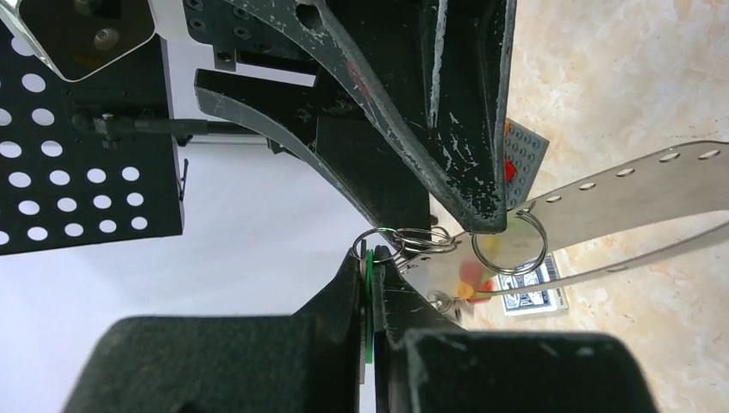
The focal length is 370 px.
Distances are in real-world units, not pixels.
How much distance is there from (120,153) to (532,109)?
57.0cm

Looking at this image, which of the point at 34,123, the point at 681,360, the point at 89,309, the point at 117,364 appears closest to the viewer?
the point at 117,364

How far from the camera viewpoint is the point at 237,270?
0.792 m

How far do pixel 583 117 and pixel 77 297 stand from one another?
0.862 meters

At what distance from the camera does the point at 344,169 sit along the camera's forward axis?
0.151 metres

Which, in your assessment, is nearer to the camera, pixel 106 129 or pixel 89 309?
pixel 106 129

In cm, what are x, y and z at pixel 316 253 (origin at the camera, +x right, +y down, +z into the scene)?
(-11.0, 10.9, 85.9)

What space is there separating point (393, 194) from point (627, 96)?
31.5cm

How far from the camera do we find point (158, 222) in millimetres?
614

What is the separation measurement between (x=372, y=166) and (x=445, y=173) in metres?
0.052

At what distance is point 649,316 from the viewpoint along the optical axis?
12.90 inches

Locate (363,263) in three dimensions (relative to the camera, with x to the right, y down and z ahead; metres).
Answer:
(0.000, 0.019, 0.124)

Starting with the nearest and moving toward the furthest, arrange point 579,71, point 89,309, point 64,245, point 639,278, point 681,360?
1. point 681,360
2. point 639,278
3. point 579,71
4. point 64,245
5. point 89,309

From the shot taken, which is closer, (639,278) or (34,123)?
(639,278)

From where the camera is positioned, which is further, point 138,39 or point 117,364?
point 138,39

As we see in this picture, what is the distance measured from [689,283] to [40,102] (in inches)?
28.90

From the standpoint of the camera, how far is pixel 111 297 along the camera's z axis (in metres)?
0.704

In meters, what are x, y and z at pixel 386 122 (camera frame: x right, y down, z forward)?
(0.006, -0.025, 0.108)

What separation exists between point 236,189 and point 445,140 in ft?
2.789

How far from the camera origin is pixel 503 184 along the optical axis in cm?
11.3

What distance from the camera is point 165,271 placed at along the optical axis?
0.753 meters

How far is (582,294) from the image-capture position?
394 mm

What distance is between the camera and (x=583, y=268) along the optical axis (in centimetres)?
39.2
